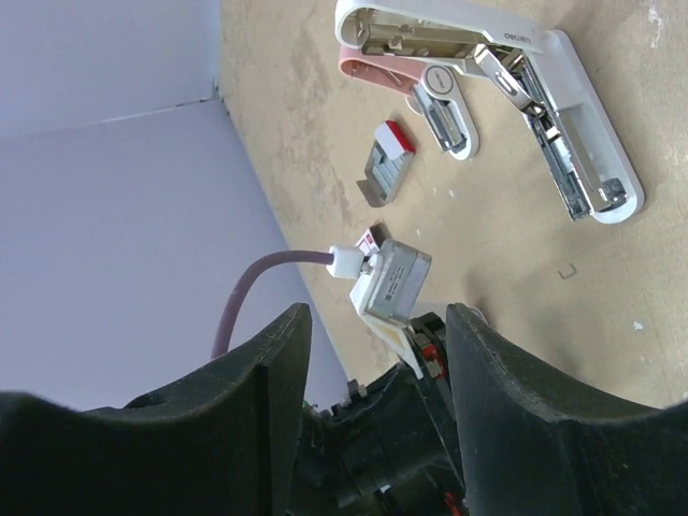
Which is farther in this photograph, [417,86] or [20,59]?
[20,59]

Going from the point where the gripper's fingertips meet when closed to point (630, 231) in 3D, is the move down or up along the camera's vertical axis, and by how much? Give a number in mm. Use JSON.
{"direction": "up", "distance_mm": 32}

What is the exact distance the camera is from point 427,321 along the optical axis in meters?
0.288

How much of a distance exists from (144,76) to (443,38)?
30.86 inches

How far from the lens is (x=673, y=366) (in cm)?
23.6

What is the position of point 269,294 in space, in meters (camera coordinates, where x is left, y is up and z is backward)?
(0.138, -0.067, -0.887)

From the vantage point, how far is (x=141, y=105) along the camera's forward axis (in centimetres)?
92.0

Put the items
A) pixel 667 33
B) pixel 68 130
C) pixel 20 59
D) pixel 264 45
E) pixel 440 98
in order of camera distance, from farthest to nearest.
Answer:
pixel 68 130 → pixel 20 59 → pixel 264 45 → pixel 440 98 → pixel 667 33

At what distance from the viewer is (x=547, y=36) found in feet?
0.739

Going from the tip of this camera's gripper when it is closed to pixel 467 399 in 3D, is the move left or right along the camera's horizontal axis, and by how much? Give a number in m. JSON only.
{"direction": "right", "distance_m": 0.018}

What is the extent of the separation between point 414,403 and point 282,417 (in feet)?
0.584

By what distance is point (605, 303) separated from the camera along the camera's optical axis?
26.3 centimetres

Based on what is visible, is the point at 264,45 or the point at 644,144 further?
the point at 264,45

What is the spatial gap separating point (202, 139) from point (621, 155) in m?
0.867

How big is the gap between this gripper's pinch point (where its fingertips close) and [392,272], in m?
0.107

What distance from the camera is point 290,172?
68.2 centimetres

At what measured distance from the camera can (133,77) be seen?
33.27 inches

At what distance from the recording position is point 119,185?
887 mm

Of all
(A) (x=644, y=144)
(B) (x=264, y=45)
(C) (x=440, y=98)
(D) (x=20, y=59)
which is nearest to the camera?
(A) (x=644, y=144)

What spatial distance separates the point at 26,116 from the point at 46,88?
0.245ft

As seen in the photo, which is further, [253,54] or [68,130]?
[68,130]

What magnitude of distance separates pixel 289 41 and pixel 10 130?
60.0cm

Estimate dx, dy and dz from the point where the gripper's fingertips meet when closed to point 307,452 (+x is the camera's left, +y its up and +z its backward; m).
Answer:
(0.030, -0.088, -0.106)

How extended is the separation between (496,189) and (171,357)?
672 mm

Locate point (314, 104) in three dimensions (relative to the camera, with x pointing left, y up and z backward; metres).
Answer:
(0.032, 0.172, -0.531)

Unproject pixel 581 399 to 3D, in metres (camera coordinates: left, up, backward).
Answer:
(-0.037, -0.022, -0.070)

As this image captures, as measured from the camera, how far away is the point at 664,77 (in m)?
0.194
